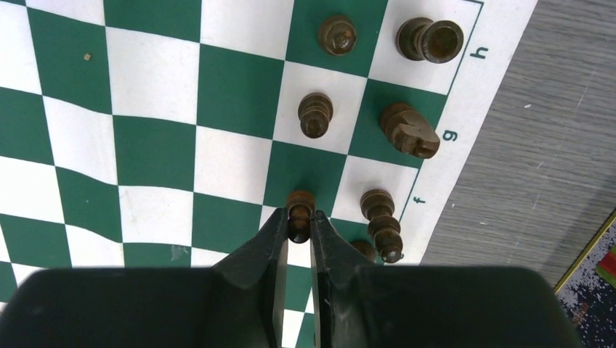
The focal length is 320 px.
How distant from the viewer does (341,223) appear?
171 millimetres

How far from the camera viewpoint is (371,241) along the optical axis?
0.579ft

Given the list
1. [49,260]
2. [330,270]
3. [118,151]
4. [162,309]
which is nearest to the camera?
[162,309]

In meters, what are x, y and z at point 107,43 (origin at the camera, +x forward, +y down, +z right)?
(0.130, -0.056, -0.082)

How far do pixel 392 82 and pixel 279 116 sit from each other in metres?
0.053

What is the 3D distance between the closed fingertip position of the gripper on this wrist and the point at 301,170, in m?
0.023

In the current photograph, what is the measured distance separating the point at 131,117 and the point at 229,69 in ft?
0.172

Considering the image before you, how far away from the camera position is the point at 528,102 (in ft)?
0.463

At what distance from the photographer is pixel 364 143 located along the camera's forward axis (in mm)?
151

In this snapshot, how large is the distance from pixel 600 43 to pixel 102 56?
210 mm

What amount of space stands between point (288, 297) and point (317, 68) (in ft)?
0.451

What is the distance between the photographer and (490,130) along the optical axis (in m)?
0.147

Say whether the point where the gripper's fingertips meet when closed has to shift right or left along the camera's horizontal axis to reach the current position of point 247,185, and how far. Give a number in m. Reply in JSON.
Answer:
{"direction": "left", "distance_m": 0.026}

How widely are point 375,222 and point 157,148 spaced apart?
0.110m

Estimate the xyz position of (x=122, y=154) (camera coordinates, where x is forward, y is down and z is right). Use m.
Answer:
(0.154, -0.012, -0.090)

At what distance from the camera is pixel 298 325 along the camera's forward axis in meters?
0.207

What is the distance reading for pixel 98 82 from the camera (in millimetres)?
138

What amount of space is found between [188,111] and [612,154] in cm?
20.4

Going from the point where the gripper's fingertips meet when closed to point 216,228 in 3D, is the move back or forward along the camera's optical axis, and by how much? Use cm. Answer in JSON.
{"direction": "forward", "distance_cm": 2.5}

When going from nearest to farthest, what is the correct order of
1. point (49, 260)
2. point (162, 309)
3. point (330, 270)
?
point (162, 309) < point (330, 270) < point (49, 260)

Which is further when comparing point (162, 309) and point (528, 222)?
point (528, 222)

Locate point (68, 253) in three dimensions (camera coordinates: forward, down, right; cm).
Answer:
(18.6, 4.5, -14.1)

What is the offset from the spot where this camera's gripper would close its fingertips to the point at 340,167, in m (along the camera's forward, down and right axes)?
(0.007, -0.023, 0.021)

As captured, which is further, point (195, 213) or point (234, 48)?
point (195, 213)

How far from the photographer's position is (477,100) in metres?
0.140

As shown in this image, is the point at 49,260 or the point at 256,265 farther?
the point at 49,260

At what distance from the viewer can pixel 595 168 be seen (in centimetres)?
15.4
